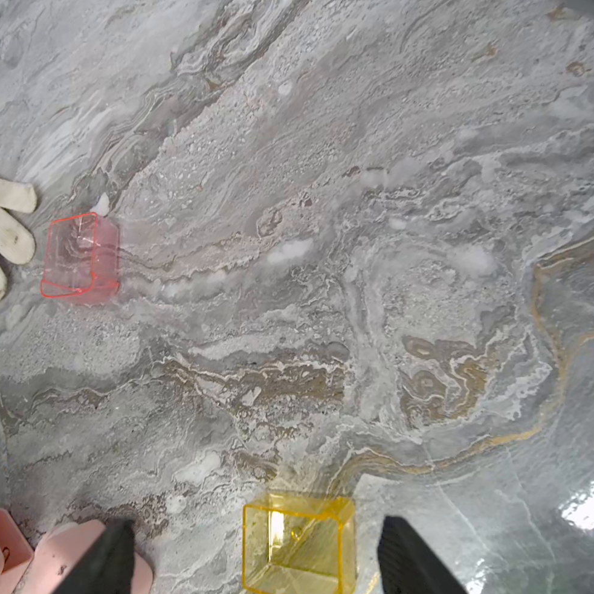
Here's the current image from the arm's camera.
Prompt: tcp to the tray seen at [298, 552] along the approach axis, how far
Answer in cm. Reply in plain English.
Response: The fingertips would draw even with the tray seen at [298, 552] after a forward move of 10.1 centimetres.

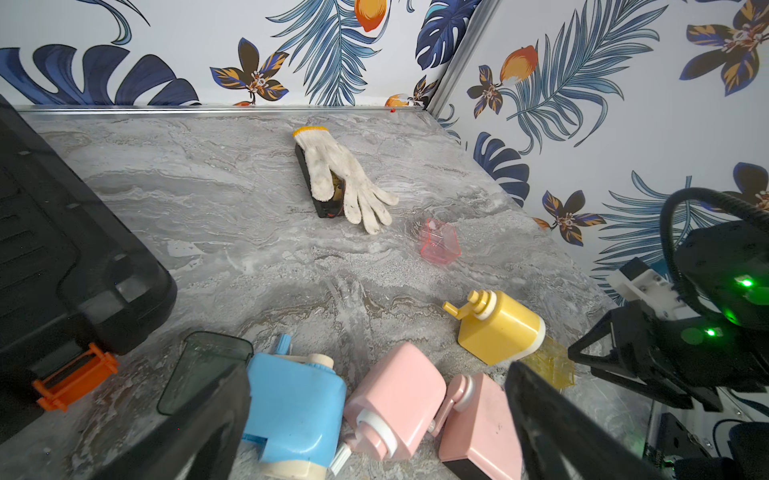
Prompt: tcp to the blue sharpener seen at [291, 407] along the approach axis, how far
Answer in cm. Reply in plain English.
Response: The fingertips would draw even with the blue sharpener seen at [291, 407] after a forward move of 5.7 centimetres.

